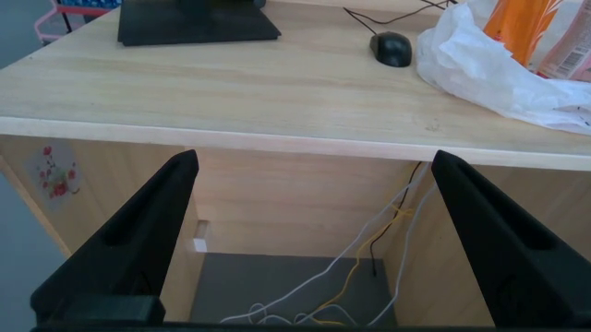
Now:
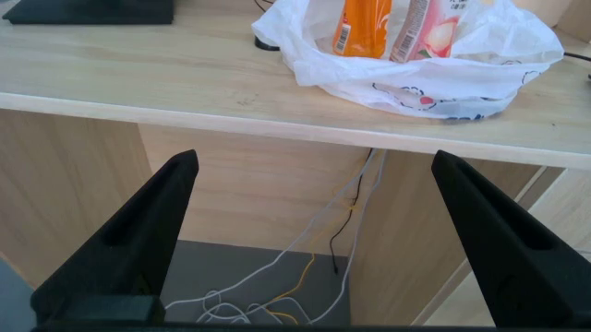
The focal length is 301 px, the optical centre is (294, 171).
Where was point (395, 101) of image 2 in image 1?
[582, 122]
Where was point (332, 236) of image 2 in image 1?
[374, 240]
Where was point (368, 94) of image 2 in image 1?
[552, 115]
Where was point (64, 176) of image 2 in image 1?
hidden
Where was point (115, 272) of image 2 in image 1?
on the gripper
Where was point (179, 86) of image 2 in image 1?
[354, 113]
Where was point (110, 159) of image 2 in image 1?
hidden
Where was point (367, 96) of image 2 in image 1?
[549, 117]
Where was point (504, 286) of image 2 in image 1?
on the gripper
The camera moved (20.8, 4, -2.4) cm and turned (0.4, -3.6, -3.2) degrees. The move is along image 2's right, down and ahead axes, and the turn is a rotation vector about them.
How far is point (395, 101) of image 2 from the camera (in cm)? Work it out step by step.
In image 1: (582, 122)
Lens distortion: small
Without the rotation = (582, 122) rotated by (-0.4, 3.6, 3.2) degrees = (623, 139)
Parallax in x = 623 − 395 = 228 px
Pixels from centre = 623 − 294 = 329 px
Depth = (focal length × move right − pixels from centre × move ahead) ÷ parallax = (301 × 20.8 − 329 × (-2.4)) ÷ 228 = (6260.8 − (-789.6)) ÷ 228 = 7050.4 ÷ 228 = 30.9 cm
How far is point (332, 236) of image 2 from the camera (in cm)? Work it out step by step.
In image 1: (374, 240)
Lens distortion: small
Without the rotation = (374, 240) rotated by (-0.4, 3.6, 3.2) degrees = (391, 249)
Parallax in x = 391 − 332 = 59 px
Pixels from centre = 391 − 294 = 97 px
Depth = (focal length × move right − pixels from centre × move ahead) ÷ parallax = (301 × 20.8 − 97 × (-2.4)) ÷ 59 = (6260.8 − (-232.8)) ÷ 59 = 6493.6 ÷ 59 = 110.1 cm
